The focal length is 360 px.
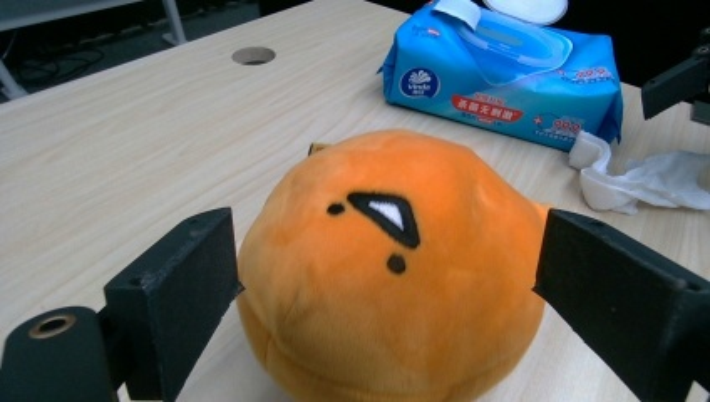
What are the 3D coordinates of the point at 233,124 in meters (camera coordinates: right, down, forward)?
(-0.108, -0.068, 0.324)

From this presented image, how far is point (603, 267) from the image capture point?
0.246 feet

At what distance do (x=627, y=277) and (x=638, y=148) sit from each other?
33.8 cm

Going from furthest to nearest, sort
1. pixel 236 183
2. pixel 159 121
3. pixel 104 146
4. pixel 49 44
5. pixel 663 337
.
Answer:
1. pixel 49 44
2. pixel 159 121
3. pixel 104 146
4. pixel 236 183
5. pixel 663 337

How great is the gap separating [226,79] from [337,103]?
0.400 ft

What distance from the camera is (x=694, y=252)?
0.809 feet

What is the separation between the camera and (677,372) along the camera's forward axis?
6.3 centimetres

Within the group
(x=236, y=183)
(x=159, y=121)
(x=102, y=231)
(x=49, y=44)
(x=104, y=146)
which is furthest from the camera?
(x=49, y=44)

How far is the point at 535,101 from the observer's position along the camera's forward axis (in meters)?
0.296

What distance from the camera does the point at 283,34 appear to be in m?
0.466

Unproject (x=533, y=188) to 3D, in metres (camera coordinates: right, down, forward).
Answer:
(0.140, -0.010, 0.285)

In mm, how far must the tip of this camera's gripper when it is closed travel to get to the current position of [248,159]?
206

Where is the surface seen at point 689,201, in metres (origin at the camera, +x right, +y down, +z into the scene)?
(0.248, 0.000, 0.268)

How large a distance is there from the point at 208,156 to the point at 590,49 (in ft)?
1.146

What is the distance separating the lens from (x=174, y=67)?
1.281 ft

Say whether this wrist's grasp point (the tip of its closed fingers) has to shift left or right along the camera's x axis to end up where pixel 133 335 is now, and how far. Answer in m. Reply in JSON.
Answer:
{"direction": "left", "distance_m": 0.047}

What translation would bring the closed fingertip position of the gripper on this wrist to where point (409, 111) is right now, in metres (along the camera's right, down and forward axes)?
(0.043, -0.094, 0.238)

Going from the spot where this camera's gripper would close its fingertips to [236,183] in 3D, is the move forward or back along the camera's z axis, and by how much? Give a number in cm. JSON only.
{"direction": "forward", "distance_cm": 15.9}

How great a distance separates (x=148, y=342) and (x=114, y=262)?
19.5 centimetres

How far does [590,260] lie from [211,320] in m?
0.084

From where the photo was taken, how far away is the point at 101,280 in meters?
0.211

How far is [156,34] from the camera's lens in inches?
79.98

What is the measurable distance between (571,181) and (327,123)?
21.2 centimetres

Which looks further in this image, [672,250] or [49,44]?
[49,44]

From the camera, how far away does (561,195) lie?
0.280m

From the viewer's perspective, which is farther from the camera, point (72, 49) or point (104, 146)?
point (72, 49)

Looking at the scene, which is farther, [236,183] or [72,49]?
[72,49]
